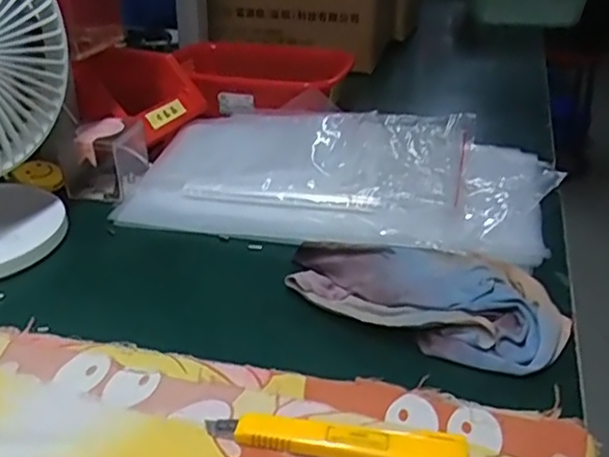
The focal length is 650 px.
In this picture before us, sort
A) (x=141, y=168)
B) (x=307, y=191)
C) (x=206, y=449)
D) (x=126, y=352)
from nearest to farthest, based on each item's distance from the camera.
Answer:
(x=206, y=449) → (x=126, y=352) → (x=307, y=191) → (x=141, y=168)

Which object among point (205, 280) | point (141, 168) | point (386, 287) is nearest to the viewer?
point (386, 287)

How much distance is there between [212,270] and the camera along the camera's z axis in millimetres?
476

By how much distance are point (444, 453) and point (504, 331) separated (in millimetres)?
100

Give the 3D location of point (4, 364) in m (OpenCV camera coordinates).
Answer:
(-0.173, 0.078, 0.372)

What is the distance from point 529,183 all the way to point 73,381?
408 millimetres

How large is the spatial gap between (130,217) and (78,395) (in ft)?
0.67

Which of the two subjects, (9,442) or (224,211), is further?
(224,211)

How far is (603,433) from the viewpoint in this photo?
1.47 metres

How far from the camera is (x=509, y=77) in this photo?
88.4 centimetres

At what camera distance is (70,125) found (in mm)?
580

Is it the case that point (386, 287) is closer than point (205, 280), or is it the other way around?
point (386, 287)

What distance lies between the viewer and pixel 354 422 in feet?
1.11

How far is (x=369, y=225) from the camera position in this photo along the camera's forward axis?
520mm

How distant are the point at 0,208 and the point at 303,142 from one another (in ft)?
0.83

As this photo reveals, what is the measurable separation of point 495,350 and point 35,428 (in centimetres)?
25.2

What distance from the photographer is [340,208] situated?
52.7 centimetres

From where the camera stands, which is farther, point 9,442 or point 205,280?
point 205,280

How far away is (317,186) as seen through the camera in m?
0.53

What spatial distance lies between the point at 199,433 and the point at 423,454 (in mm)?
112

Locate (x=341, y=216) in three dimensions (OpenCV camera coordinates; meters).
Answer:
(0.030, -0.010, 0.527)

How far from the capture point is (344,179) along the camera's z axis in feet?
1.73

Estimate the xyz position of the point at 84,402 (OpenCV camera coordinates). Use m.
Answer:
(-0.118, 0.094, 0.347)
